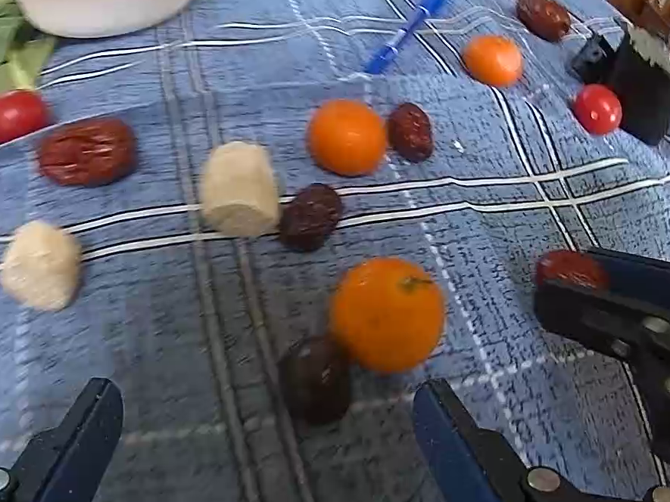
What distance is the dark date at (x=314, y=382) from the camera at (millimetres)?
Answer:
Maybe 126 mm.
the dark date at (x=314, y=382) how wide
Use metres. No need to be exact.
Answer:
0.02 m, roughly.
